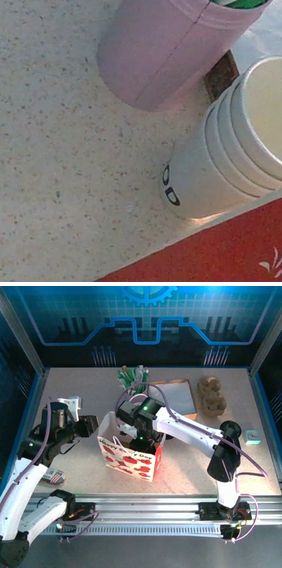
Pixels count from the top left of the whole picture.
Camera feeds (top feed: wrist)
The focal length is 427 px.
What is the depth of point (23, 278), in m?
0.32
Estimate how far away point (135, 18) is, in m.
0.34
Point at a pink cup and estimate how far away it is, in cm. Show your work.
Pixel: (160, 45)
Opposite edges: (122, 0), (217, 63)
Span in the image = √((217 - 122)² + (63 - 0)²) = 114 px
Physical span ≈ 9.5 cm
Distance = focal length × physical span / span in the image = 427 × 9.5 / 114 = 35.6 cm
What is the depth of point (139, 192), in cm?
38.9
